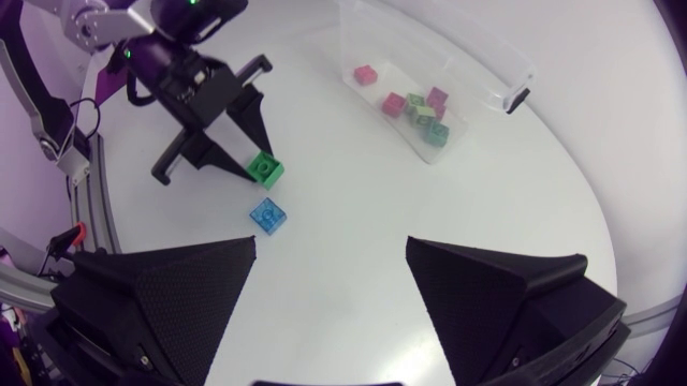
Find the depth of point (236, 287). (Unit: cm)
I'd estimate 8.4 cm.
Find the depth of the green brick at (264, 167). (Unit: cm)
I'd estimate 28.0 cm.
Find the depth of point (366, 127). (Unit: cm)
I'd estimate 37.6 cm.
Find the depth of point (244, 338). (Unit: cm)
I'd estimate 22.8 cm.
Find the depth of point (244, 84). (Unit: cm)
I'd estimate 23.2 cm.
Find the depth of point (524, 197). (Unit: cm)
I'd estimate 33.8 cm.
